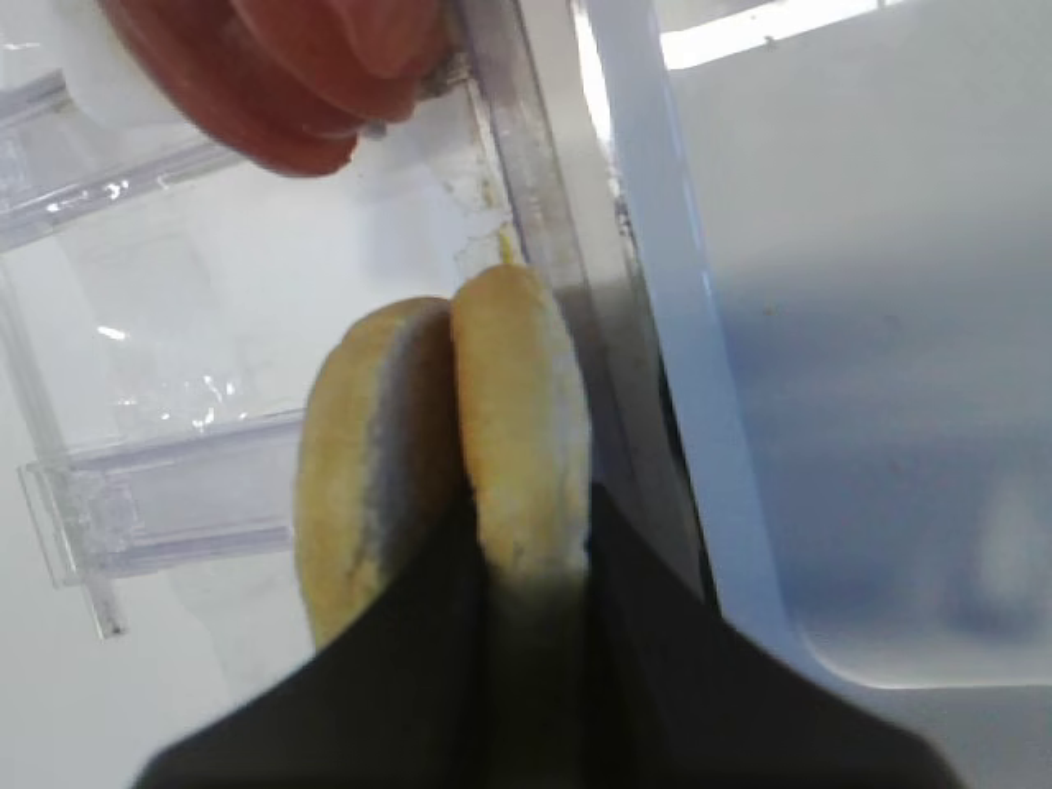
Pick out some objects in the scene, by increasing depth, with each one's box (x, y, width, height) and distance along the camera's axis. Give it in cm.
red tomato: [102, 0, 260, 176]; 13.8 cm
clear plastic container: [577, 0, 475, 789]; 15.8 cm
clear plastic container: [0, 0, 616, 636]; 22.0 cm

